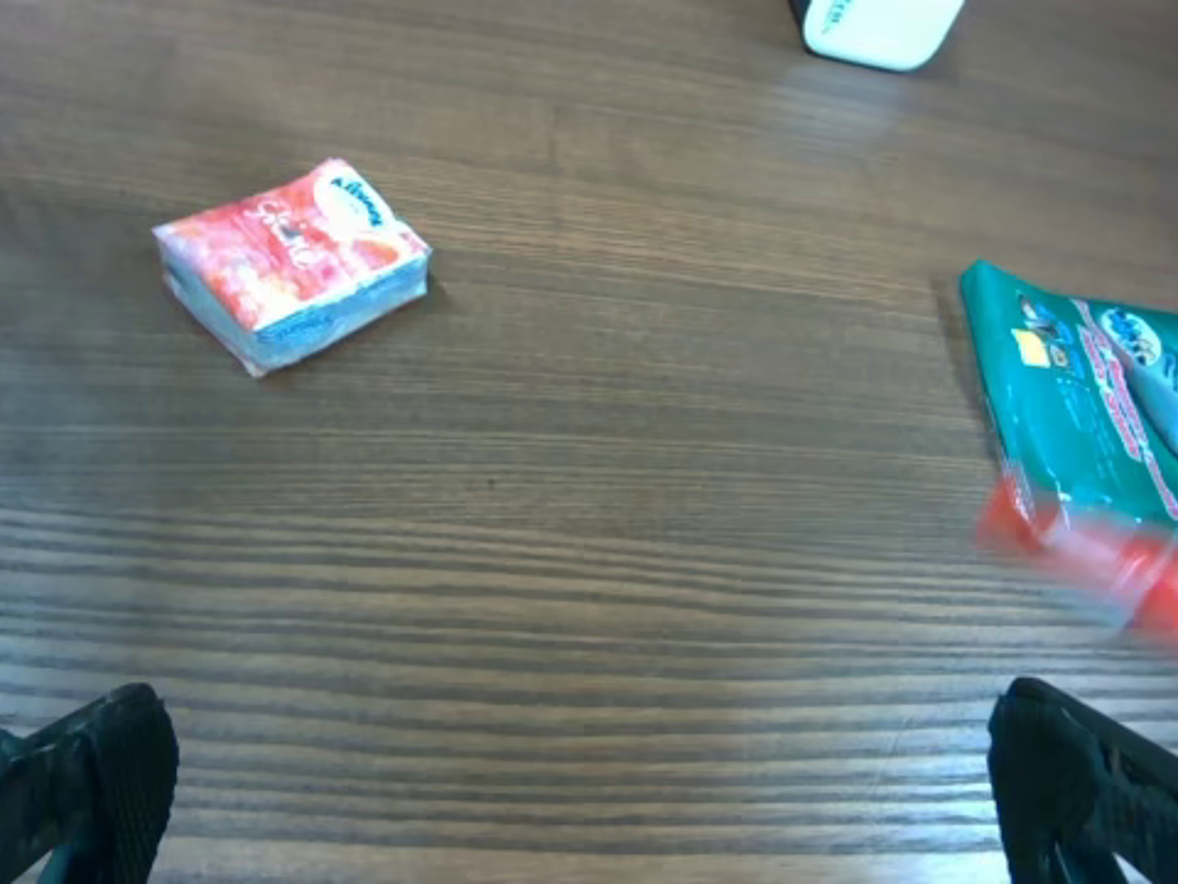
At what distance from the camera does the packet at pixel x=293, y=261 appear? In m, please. Along the camera's viewing axis, the packet at pixel x=293, y=261 is 0.252 m out.
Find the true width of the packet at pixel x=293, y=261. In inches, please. Edge to edge, the packet at pixel x=293, y=261 spans 2.9 in.
